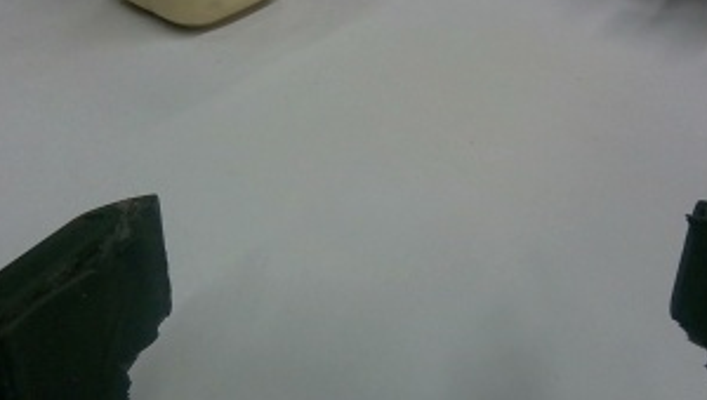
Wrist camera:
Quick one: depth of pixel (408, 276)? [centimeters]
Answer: About 18.1 cm.
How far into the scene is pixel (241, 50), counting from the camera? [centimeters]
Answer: Roughly 27.3 cm from the viewpoint.
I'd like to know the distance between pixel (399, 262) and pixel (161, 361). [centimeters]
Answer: Looks like 8.4 cm.
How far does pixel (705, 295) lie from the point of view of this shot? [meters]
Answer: Estimated at 0.076 m.
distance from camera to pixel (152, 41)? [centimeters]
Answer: The camera is 27.4 cm from pixel (152, 41).
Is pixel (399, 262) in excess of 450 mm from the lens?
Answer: No.
